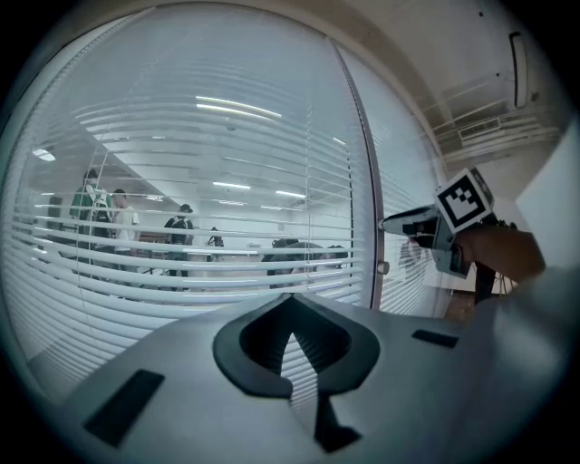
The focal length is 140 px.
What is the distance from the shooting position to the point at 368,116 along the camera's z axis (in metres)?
0.338

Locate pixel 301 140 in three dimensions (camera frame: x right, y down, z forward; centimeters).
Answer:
(1.9, -16.4, 22.3)

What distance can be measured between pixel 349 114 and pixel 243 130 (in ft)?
1.019

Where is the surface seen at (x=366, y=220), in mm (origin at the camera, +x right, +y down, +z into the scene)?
(168, -22, 281)

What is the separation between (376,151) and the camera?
0.327 metres

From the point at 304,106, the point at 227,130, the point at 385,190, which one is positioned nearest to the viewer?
the point at 227,130

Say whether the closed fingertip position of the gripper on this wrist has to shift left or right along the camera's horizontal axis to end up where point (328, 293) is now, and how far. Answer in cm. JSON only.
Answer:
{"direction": "right", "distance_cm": 6.1}

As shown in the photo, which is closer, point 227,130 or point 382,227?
point 227,130

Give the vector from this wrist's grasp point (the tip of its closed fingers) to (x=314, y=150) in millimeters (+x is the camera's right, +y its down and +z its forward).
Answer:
(35, -203, 124)

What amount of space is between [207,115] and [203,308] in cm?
28.4

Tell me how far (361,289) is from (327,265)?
0.114 m

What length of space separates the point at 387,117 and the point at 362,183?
1.638 ft

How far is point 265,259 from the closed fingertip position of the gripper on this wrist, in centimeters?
9.8

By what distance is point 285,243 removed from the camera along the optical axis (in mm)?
210

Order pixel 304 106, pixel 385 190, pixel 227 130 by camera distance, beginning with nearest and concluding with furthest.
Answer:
pixel 227 130 < pixel 304 106 < pixel 385 190

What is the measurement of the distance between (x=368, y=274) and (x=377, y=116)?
0.562 metres

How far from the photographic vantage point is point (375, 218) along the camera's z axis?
29.1 centimetres

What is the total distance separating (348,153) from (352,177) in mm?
58

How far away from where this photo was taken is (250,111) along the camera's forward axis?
0.606 feet

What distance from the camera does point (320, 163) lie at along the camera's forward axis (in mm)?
240

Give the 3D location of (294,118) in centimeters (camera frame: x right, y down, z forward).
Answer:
(0.6, -21.6, 21.9)

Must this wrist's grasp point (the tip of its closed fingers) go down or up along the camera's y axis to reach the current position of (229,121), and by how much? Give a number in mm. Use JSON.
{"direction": "up", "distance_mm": 226}

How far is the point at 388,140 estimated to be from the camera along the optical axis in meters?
0.382

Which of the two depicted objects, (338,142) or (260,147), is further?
(338,142)

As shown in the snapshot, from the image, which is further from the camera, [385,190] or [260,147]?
[385,190]

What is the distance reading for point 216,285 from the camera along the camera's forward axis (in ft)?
0.520

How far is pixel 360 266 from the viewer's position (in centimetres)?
26.8
